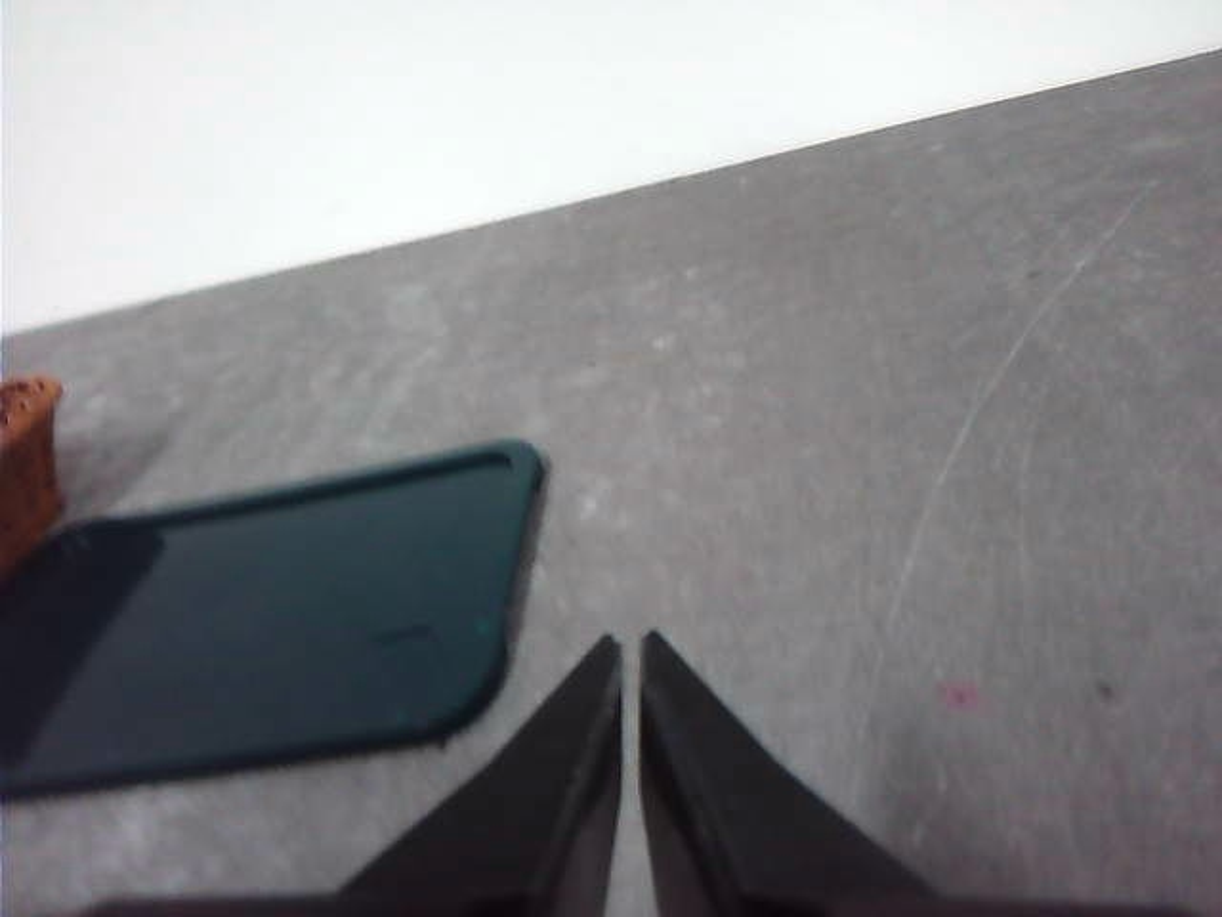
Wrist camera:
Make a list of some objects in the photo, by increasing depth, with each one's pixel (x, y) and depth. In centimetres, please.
dark green tray: [371, 608]; 33.4 cm
brown wicker basket: [31, 499]; 45.0 cm

